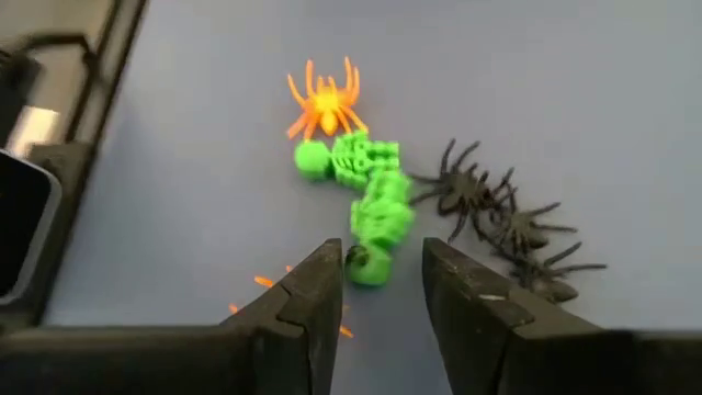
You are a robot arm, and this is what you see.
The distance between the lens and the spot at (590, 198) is 115 millimetres.
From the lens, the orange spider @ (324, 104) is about 129 millimetres away.
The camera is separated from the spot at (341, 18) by 154 millimetres.
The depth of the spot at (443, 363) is 100 millimetres.
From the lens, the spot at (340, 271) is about 89 millimetres away.
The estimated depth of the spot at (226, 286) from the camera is 114 millimetres.
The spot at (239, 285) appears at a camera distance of 113 millimetres.
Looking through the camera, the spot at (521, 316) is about 60 millimetres away.
